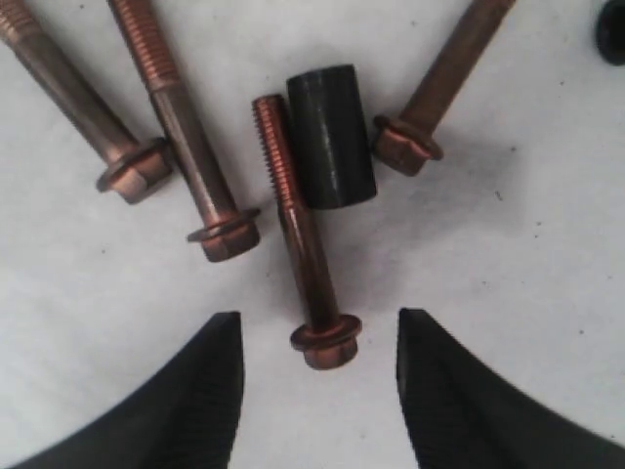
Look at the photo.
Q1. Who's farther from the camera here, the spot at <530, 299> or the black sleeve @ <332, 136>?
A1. the spot at <530, 299>

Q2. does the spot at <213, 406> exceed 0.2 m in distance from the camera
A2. nope

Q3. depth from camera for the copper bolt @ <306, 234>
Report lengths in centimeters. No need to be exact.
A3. about 12 cm

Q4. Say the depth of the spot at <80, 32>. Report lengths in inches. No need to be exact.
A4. about 5 in

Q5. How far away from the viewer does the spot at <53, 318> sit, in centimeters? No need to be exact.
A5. about 14 cm

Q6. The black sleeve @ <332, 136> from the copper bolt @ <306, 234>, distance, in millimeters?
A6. about 26 mm

